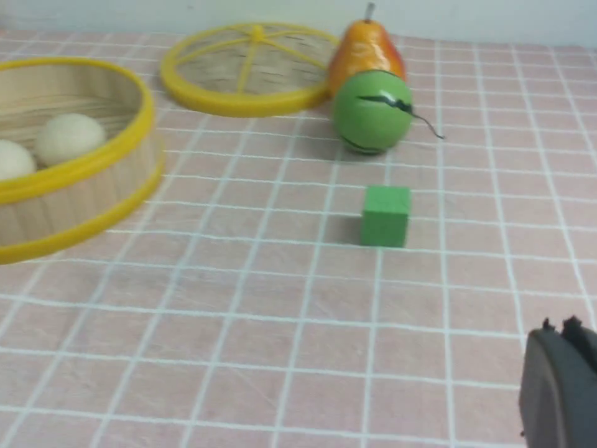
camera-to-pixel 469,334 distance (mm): 360
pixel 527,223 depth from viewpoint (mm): 446
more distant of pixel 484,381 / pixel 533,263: pixel 533,263
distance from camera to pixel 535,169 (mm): 506
